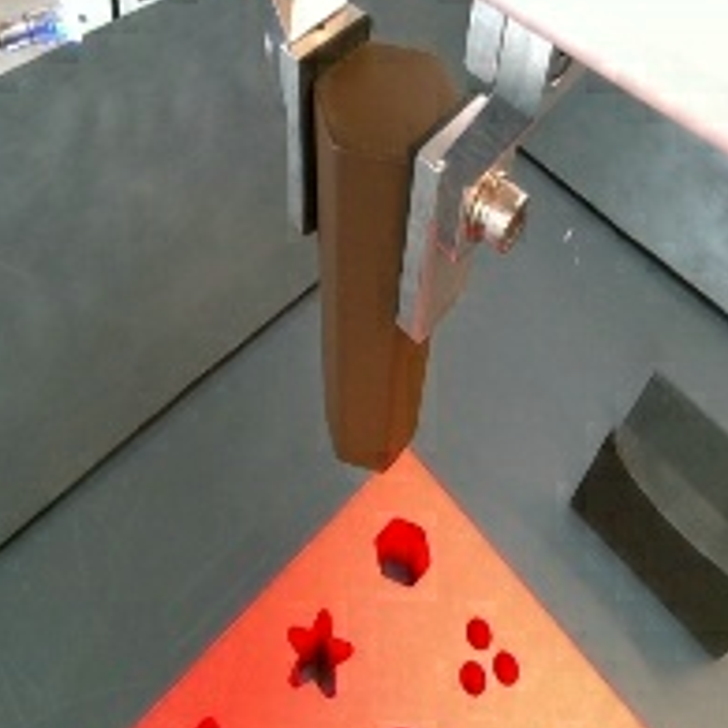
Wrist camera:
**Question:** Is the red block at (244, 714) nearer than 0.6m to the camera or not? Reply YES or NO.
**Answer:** YES

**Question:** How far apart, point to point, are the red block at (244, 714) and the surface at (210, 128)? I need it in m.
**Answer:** 0.321

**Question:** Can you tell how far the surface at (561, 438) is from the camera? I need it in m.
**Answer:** 0.477

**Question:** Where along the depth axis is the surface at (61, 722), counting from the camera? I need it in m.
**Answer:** 0.345

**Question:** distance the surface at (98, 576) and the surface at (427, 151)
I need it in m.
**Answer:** 0.364

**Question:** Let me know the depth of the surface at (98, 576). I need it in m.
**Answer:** 0.390

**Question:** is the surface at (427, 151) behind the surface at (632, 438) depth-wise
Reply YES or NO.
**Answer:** NO

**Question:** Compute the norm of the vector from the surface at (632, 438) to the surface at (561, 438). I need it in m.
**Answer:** 0.055

